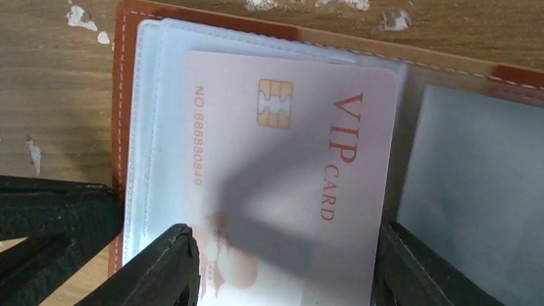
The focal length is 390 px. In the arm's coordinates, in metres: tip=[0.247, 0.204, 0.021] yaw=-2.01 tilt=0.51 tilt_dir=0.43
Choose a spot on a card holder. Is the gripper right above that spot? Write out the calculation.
Card holder: at (485, 131)
Spot straight below the gripper: (288, 241)
Gap right in the image ~ 0.043 m
Gap up in the image ~ 0.030 m
Image right, in the arm's axes = (cos(yaw), sin(yaw)) = (cos(-2.01), sin(-2.01)) = (-0.425, -0.905)
Image up, in the arm's axes = (-sin(yaw), cos(yaw)) = (0.905, -0.425)
Move = gap right * image right + gap up * image up = 0.043 * (-0.425, -0.905) + 0.030 * (0.905, -0.425) = (0.009, -0.052) m
New position = tip + move = (0.247, 0.204) + (0.009, -0.052) = (0.256, 0.152) m
Length of the move = sqrt(0.009**2 + (-0.052)**2) = 0.053 m
Lined up (within 0.02 m)? 0.053 >= 0.02, so no
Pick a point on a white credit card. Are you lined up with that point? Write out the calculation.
White credit card: at (283, 160)
Spot straight below the gripper: (288, 241)
Gap right in the image ~ -0.001 m
Gap up in the image ~ 0.022 m
Image right, in the arm's axes = (cos(yaw), sin(yaw)) = (cos(-2.01), sin(-2.01)) = (-0.425, -0.905)
Image up, in the arm's axes = (-sin(yaw), cos(yaw)) = (0.905, -0.425)
Move = gap right * image right + gap up * image up = -0.001 * (-0.425, -0.905) + 0.022 * (0.905, -0.425) = (0.020, -0.008) m
New position = tip + move = (0.247, 0.204) + (0.020, -0.008) = (0.267, 0.196) m
Length of the move = sqrt(0.020**2 + (-0.008)**2) = 0.022 m
Lined up (within 0.02 m)? 0.022 >= 0.02, so no
